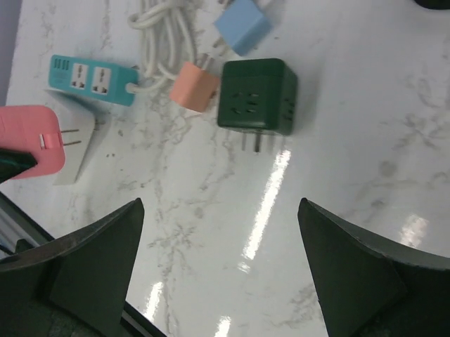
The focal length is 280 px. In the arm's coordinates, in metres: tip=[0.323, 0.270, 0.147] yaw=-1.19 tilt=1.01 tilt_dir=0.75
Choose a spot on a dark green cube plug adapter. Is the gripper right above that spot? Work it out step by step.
Dark green cube plug adapter: at (258, 93)
Where the gripper would land: (290, 195)
Error right in the image ≈ -0.007 m
Error up in the image ≈ 0.085 m
Image right, in the arm's axes = (cos(yaw), sin(yaw)) = (cos(-1.19), sin(-1.19)) = (0.372, -0.928)
Image up, in the arm's axes = (-sin(yaw), cos(yaw)) = (0.928, 0.372)
Move = error right · image right + error up · image up = -0.007 · (0.372, -0.928) + 0.085 · (0.928, 0.372) = (0.076, 0.038) m
Target = tip + move = (0.323, 0.270) + (0.076, 0.038) = (0.399, 0.308) m
Distance to move = √(0.076² + 0.038²) = 0.085 m
Lined up (within 0.02 m)? 0.085 ≥ 0.02, so no
